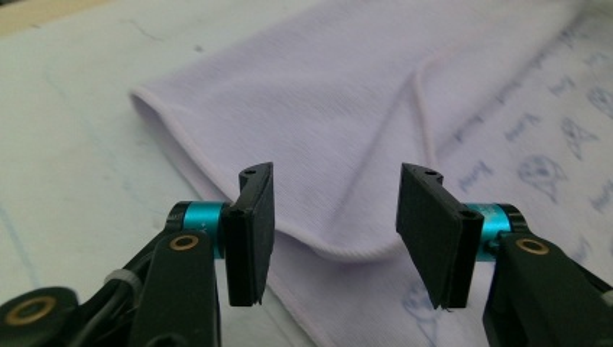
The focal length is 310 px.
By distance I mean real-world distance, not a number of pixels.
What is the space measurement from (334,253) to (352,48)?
16.1cm

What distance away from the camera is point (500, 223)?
7.7 cm

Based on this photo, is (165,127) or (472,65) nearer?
(165,127)

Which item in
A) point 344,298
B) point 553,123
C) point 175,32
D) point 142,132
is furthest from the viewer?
point 175,32

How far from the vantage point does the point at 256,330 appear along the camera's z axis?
0.450 feet

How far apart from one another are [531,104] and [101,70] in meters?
0.300

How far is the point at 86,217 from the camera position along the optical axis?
15.8 centimetres

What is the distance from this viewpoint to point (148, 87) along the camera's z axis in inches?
8.12

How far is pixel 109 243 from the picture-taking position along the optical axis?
152 mm

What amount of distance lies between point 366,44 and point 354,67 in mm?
31

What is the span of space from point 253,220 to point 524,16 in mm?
332

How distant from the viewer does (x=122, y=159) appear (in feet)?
0.580

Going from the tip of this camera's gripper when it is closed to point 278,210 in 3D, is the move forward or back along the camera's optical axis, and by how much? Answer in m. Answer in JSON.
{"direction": "forward", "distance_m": 0.053}

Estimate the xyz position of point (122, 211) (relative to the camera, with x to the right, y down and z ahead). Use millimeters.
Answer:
(-95, 20, 161)

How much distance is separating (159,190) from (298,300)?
93mm

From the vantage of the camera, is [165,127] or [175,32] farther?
[175,32]

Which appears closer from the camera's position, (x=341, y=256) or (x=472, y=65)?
(x=341, y=256)

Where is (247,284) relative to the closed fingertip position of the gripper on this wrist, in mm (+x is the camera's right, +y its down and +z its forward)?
(-24, 19, -38)

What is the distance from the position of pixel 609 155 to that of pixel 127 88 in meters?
0.317

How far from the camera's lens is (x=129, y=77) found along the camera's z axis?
21.0 centimetres

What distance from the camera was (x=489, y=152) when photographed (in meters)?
0.196

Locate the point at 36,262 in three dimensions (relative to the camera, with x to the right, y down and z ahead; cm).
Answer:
(-12.6, 4.1, 14.5)

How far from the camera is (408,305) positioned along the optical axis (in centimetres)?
14.7

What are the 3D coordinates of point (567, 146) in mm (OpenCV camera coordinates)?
(170, -18, 203)

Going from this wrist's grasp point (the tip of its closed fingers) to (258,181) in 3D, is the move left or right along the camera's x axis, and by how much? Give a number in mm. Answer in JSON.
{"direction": "left", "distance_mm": 24}

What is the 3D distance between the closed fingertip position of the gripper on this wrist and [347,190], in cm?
6.4

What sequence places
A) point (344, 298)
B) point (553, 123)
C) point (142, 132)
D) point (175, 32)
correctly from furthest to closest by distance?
point (175, 32), point (553, 123), point (142, 132), point (344, 298)
